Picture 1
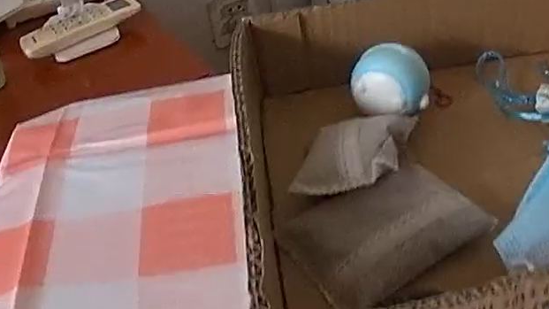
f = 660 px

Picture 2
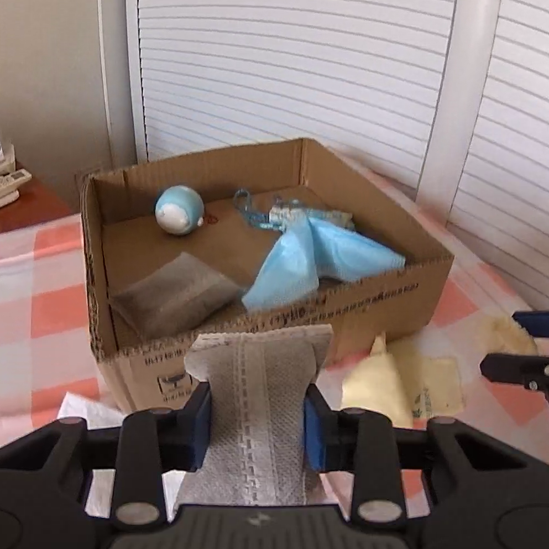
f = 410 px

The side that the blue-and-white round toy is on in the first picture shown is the right.
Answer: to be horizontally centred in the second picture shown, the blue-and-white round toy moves right.
